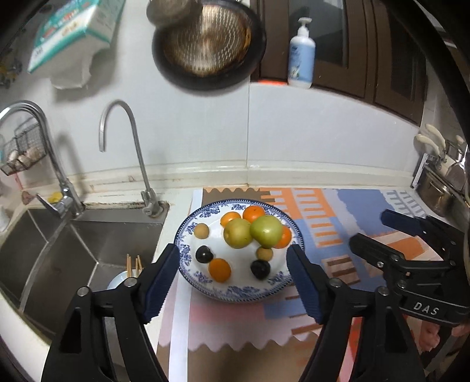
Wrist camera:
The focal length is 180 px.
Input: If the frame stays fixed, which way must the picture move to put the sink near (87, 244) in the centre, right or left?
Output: right
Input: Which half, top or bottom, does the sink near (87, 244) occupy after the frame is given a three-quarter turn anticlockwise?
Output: top
